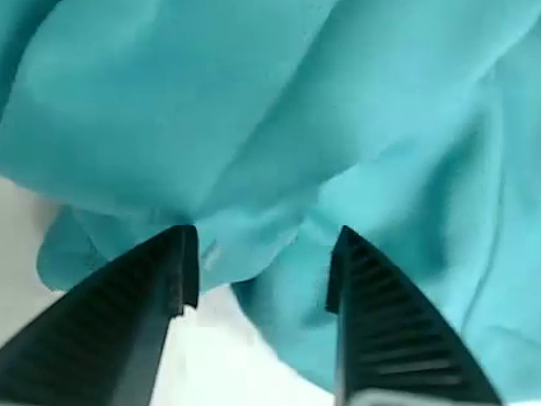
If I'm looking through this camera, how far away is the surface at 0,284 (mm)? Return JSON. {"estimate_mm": 178}
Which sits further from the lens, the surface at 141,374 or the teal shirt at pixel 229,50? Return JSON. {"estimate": "teal shirt at pixel 229,50"}
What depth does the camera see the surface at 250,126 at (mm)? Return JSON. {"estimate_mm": 140}
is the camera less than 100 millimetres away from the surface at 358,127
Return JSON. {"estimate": false}
